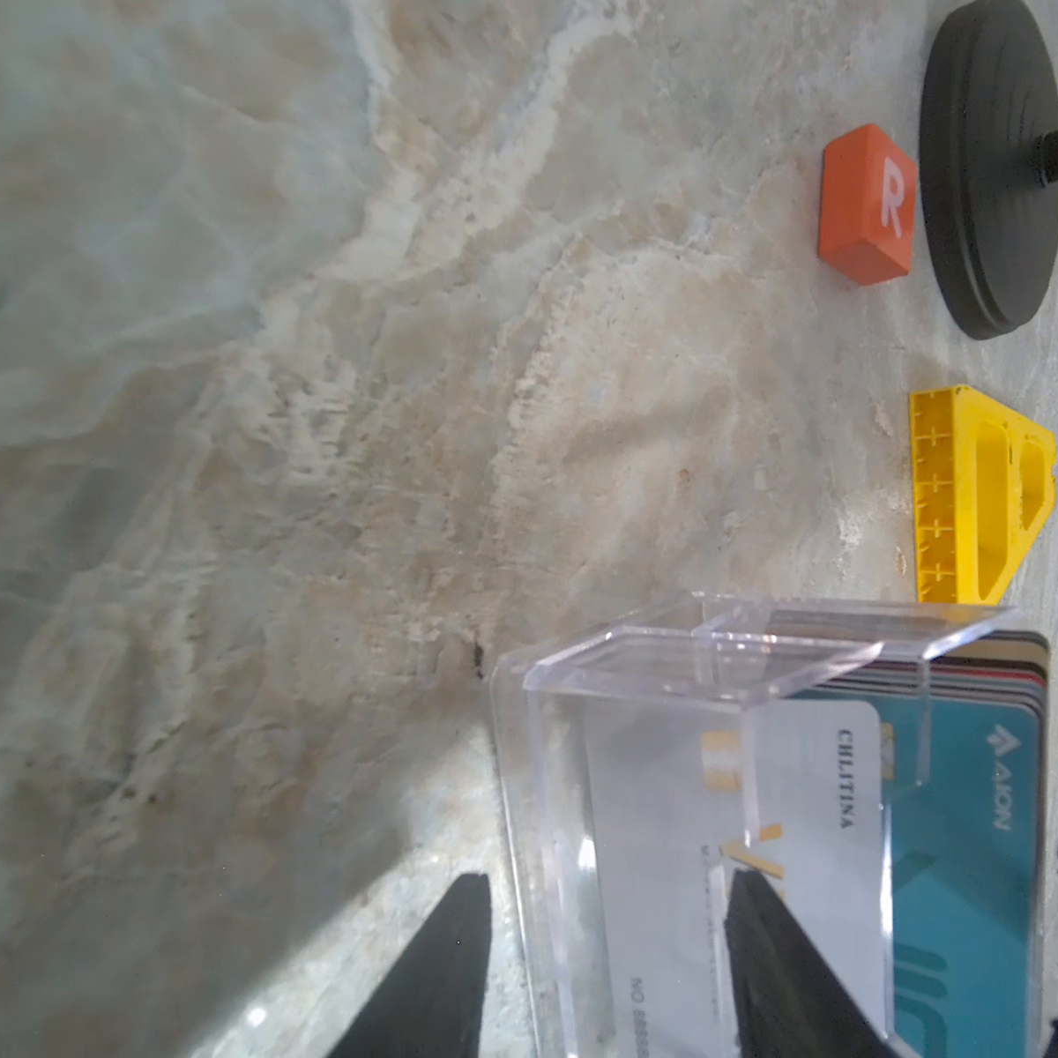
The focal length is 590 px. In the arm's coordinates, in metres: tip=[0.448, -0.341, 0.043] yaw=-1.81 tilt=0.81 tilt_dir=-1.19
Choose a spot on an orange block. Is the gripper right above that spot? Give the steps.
Orange block: at (865, 248)
Spot straight below the gripper: (507, 831)
Error right in the image ≈ 0.115 m
Error up in the image ≈ 0.135 m
Image right, in the arm's axes = (cos(yaw), sin(yaw)) = (cos(-1.81), sin(-1.81)) = (-0.237, -0.972)
Image up, in the arm's axes = (-sin(yaw), cos(yaw)) = (0.972, -0.237)
Move = error right × image right + error up × image up = 0.115 × (-0.237, -0.972) + 0.135 × (0.972, -0.237) = (0.104, -0.144) m
Goal = tip + move = (0.448, -0.341) + (0.104, -0.144) = (0.552, -0.485) m
Length of the move = √(0.104² + (-0.144)²) = 0.178 m
Lined up (within 0.02 m)? 0.178 ≥ 0.02, so no
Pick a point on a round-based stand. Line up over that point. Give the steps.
Round-based stand: at (988, 90)
Spot straight below the gripper: (507, 831)
Error right in the image ≈ 0.210 m
Error up in the image ≈ 0.219 m
Image right, in the arm's axes = (cos(yaw), sin(yaw)) = (cos(-1.81), sin(-1.81)) = (-0.237, -0.972)
Image up, in the arm's axes = (-sin(yaw), cos(yaw)) = (0.972, -0.237)
Move = error right × image right + error up × image up = 0.210 × (-0.237, -0.972) + 0.219 × (0.972, -0.237) = (0.163, -0.256) m
Goal = tip + move = (0.448, -0.341) + (0.163, -0.256) = (0.611, -0.597) m
Length of the move = √(0.163² + (-0.256)²) = 0.303 m
Already lined up (within 0.02 m)? 0.303 ≥ 0.02, so no
